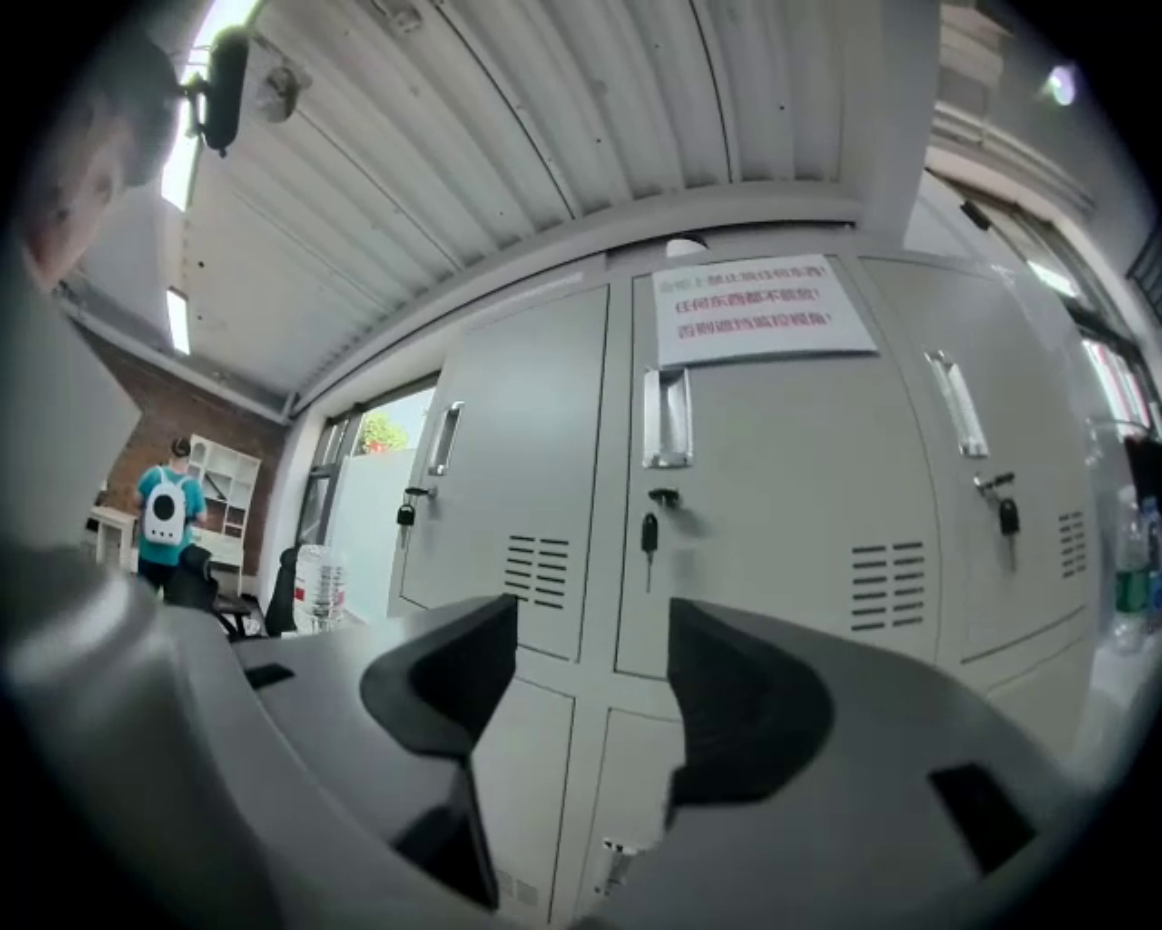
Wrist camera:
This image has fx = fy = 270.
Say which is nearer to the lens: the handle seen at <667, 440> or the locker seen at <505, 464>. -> handle
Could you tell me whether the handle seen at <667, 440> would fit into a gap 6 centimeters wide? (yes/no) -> yes
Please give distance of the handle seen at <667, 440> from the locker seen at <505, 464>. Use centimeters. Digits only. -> 17.2
